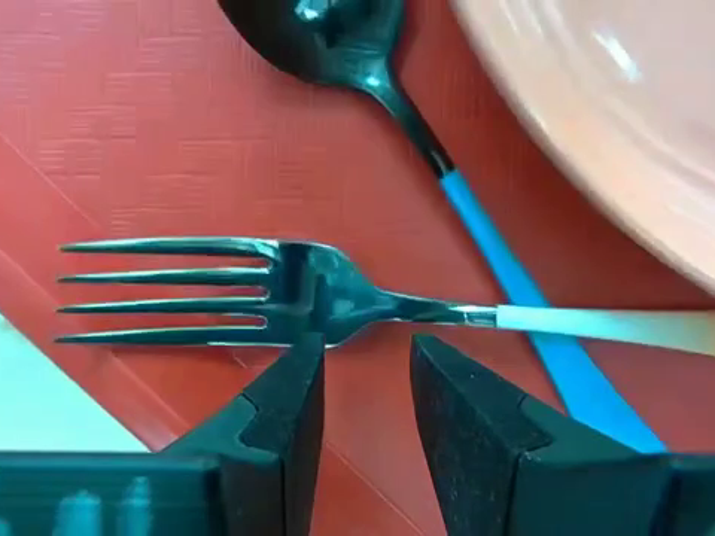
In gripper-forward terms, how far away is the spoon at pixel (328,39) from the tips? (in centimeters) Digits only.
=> 2.8
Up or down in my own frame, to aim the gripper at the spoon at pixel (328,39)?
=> up
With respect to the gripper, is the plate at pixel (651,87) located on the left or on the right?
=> right
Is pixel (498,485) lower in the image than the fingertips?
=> yes
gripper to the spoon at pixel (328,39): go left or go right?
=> left
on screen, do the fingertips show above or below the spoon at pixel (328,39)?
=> below
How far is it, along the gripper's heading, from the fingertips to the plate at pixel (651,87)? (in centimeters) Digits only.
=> 2.9
